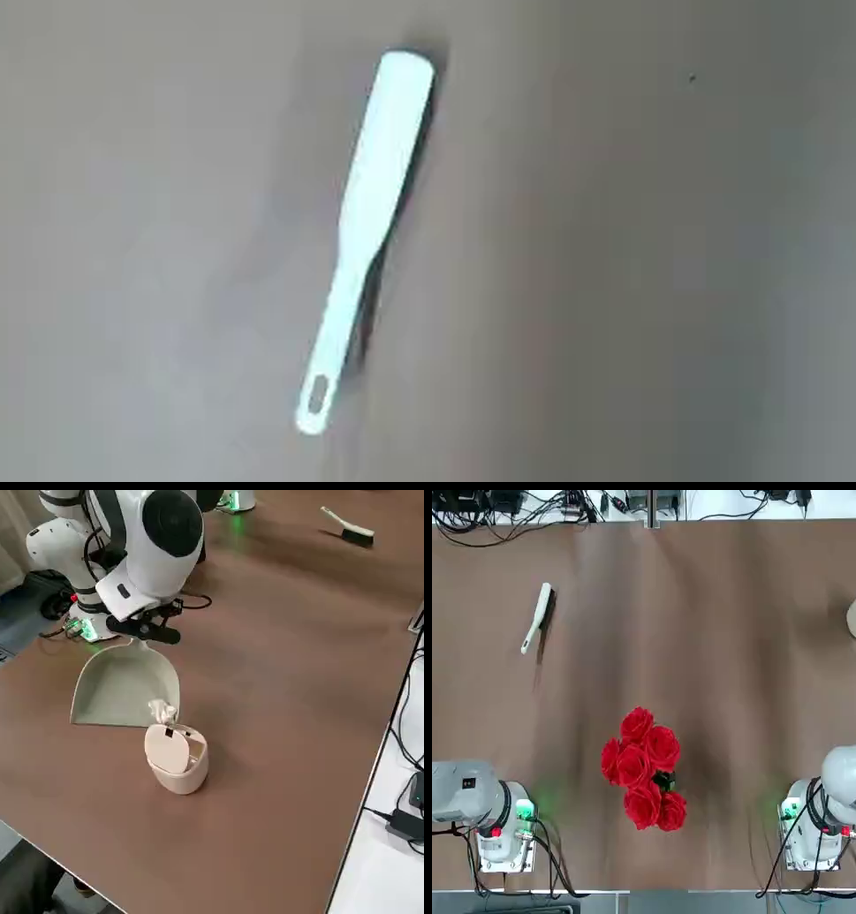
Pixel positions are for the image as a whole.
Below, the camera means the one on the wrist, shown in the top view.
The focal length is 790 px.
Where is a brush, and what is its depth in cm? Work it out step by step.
Pixel: (366, 222)
Edges: (308, 434), (411, 51)
Span in the image = √((411 - 308)² + (434 - 51)²) = 397 px
Real span ≈ 27.9 cm
Distance = focal length × real span / span in the image = 790 × 27.9 / 397 = 55.5 cm
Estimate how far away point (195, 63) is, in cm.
59.9
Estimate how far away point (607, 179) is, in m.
0.603
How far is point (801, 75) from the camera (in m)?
0.588
